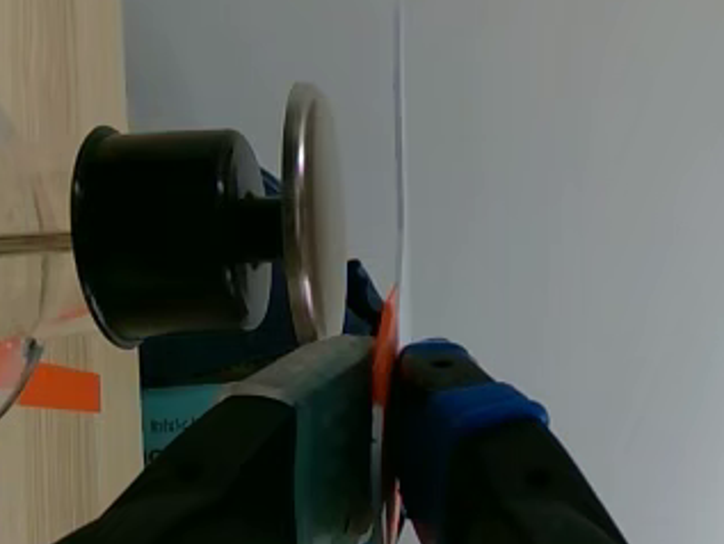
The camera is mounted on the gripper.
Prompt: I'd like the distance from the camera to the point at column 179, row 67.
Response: Approximately 946 mm.

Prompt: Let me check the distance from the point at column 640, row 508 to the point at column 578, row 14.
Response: It's about 750 mm.

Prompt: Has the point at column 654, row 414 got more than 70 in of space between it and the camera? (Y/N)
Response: N

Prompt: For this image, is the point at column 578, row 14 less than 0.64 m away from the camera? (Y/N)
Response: N

